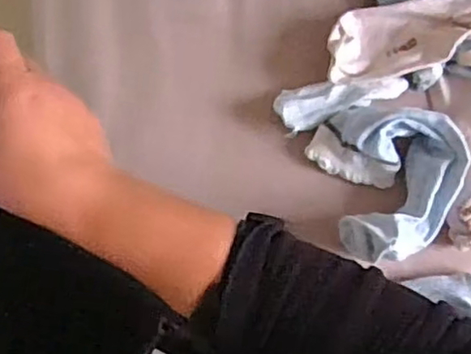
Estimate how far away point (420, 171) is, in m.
0.486
